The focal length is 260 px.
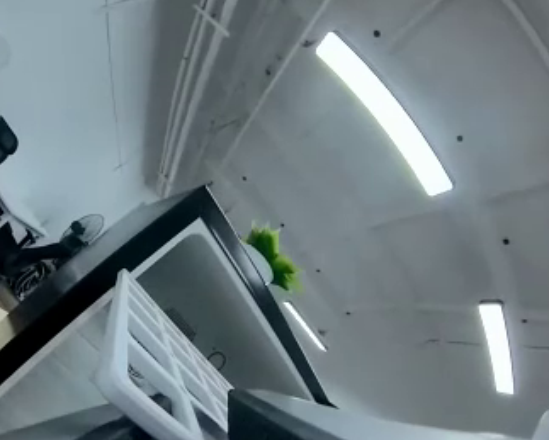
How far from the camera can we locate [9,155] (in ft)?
4.371

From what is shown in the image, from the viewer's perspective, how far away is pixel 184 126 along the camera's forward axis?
2.881 m

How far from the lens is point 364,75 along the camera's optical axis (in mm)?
1539

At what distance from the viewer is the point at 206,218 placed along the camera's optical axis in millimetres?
223

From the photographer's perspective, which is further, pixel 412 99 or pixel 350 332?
pixel 350 332

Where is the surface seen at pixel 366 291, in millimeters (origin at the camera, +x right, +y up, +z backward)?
(1540, -1116, -4206)

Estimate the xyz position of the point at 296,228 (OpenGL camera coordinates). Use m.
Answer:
(0.373, -0.139, -4.458)

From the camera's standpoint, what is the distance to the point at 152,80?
8.081 ft

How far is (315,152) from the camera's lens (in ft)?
10.959

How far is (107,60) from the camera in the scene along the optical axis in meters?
1.751

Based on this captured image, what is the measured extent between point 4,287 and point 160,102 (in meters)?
2.818

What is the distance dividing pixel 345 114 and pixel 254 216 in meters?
2.683

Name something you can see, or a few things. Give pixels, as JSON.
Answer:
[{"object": "shelf", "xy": [164, 362]}, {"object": "fridge", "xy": [215, 272]}]

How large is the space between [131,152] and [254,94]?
1.847 metres

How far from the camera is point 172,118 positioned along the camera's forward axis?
9.430 ft

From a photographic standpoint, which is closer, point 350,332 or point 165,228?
point 165,228

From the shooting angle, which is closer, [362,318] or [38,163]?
[38,163]

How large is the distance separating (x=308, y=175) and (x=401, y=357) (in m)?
3.625
